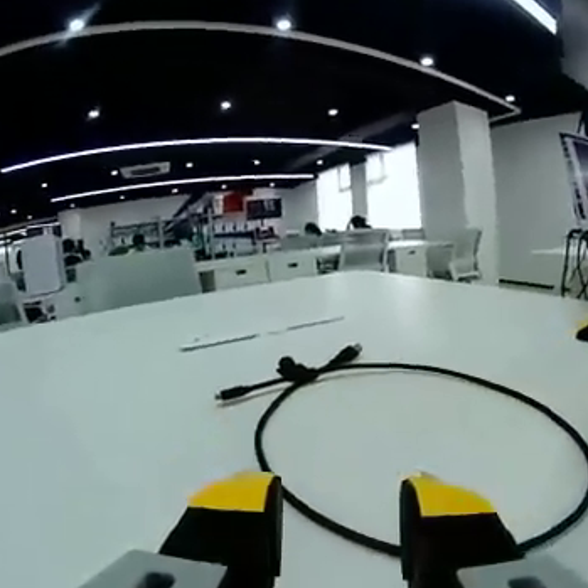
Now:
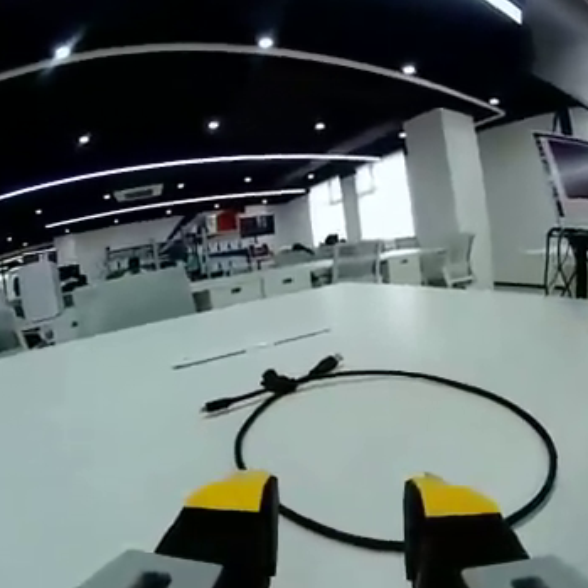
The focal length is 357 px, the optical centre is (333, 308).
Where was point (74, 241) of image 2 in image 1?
[79, 216]
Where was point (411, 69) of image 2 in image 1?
[429, 61]
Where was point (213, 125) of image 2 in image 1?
[224, 105]
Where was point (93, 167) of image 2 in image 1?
[101, 143]
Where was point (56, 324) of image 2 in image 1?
[58, 298]
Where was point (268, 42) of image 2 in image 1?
[286, 25]
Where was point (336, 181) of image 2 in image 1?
[345, 168]
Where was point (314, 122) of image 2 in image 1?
[326, 108]
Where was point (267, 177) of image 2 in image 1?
[275, 161]
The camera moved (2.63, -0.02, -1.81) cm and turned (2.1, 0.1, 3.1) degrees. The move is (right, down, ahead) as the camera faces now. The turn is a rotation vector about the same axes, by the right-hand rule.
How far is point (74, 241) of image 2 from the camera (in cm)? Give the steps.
Same point in image 1: (79, 216)
Lens distortion: too large to triangulate
Estimated depth ~ 503.3 cm
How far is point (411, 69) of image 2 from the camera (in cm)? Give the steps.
Same point in image 1: (429, 61)
Lens distortion: too large to triangulate
Estimated depth ~ 295.0 cm
